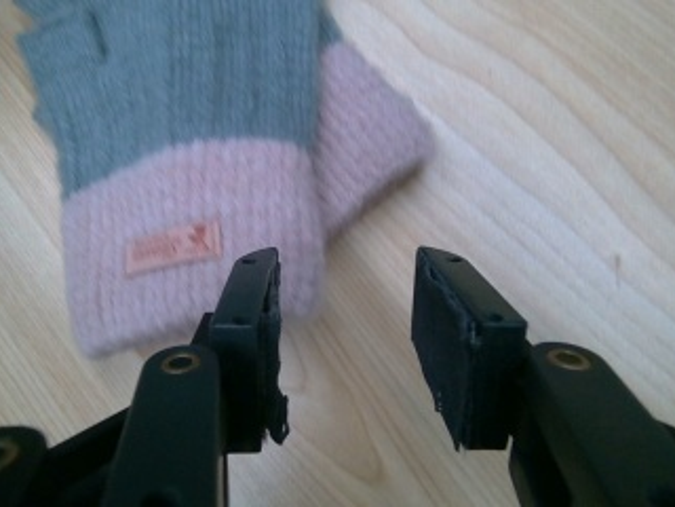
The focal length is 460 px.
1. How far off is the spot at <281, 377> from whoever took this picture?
14.8 cm
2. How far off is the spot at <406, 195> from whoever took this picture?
15.7 cm
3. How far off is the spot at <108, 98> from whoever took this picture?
15.6 cm
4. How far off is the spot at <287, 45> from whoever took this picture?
15.7 cm
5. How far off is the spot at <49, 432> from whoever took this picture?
14.7 cm
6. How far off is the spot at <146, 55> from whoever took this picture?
15.5 cm
